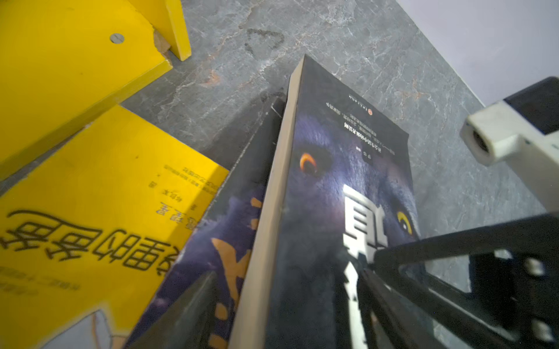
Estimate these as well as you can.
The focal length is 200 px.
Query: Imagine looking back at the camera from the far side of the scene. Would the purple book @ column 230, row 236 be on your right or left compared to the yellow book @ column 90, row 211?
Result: Left
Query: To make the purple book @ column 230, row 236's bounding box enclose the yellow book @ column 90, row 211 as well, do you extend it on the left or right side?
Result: Left
